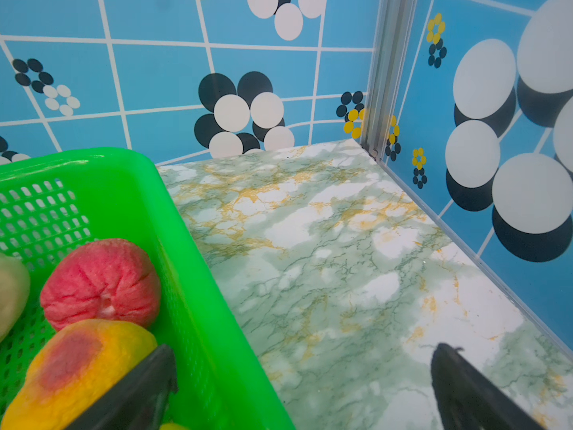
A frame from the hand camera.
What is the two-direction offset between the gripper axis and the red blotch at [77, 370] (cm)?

left: 11.0 and down: 4.0

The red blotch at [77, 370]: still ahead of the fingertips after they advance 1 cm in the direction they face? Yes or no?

Yes

